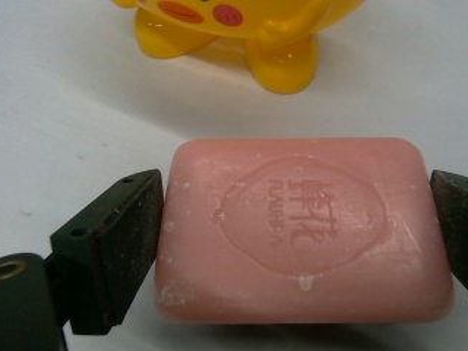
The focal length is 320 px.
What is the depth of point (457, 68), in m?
0.148
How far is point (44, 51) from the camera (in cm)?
15.4
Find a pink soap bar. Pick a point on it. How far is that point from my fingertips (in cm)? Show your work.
Where the fingertips would meet: pixel (292, 193), depth ~ 11.2 cm
Pink soap bar: pixel (294, 220), depth ~ 7.3 cm
Forward = object depth - fingertip depth = 7.3 - 11.2 = -3.9 cm
Right of the fingertips ~ -0.2 cm
Down from the fingertips ~ 0.4 cm
Total distance = sqrt(forward**2 + right**2 + down**2) = sqrt((-3.9)**2 + (-0.2)**2 + 0.4**2) = 3.9 cm
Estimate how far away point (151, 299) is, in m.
0.101
